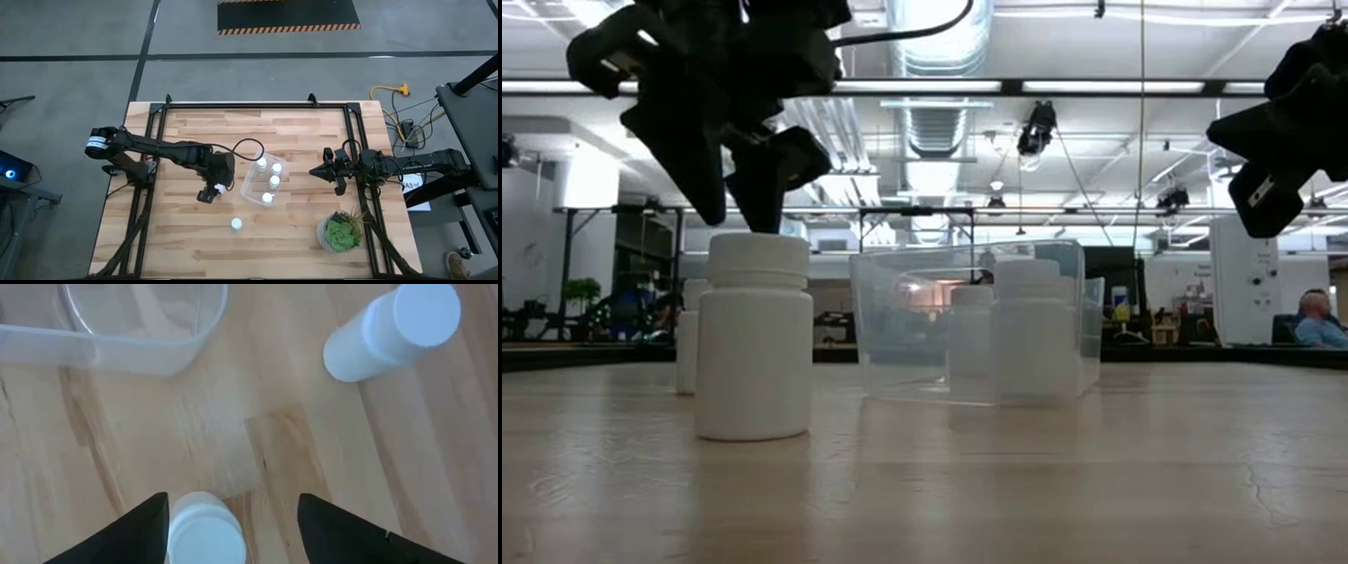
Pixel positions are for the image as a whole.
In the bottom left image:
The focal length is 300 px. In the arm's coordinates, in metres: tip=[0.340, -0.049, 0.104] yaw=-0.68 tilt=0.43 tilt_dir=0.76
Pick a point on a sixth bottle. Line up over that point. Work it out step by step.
Sixth bottle: at (205, 551)
Spot straight below the gripper: (212, 492)
Offset right in the image ≈ -0.008 m
Offset up in the image ≈ -0.028 m
Image right, in the arm's axes = (cos(yaw), sin(yaw)) = (cos(-0.68), sin(-0.68)) = (0.778, -0.629)
Image up, in the arm's axes = (-sin(yaw), cos(yaw)) = (0.629, 0.778)
Move = offset right * image right + offset up * image up = -0.008 * (0.778, -0.629) + (-0.028) * (0.629, 0.778) = (-0.024, -0.017) m
Target = tip + move = (0.340, -0.049) + (-0.024, -0.017) = (0.316, -0.066) m
Distance to move = sqrt((-0.024)^2 + (-0.017)^2) = 0.029 m
Lined up to begin with (within 0.02 m)? 0.029 >= 0.02, so no
